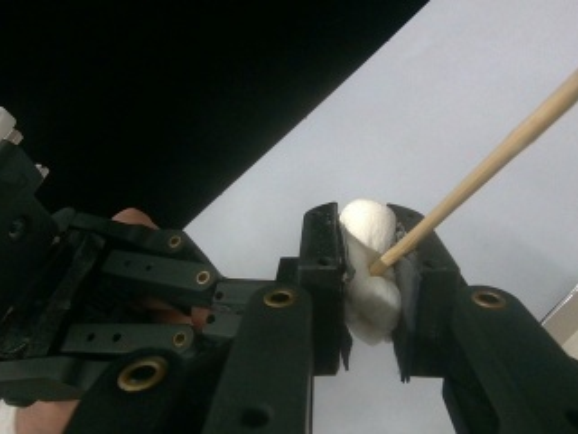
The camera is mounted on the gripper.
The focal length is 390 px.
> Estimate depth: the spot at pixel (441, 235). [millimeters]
250 millimeters
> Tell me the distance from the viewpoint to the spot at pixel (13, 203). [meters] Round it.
0.14 meters
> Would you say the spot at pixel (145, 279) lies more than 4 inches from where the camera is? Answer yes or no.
Yes
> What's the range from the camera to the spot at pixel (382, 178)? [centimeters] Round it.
31 centimeters
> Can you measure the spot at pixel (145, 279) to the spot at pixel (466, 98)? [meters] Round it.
0.28 meters
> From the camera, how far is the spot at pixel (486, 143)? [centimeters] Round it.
27 centimeters
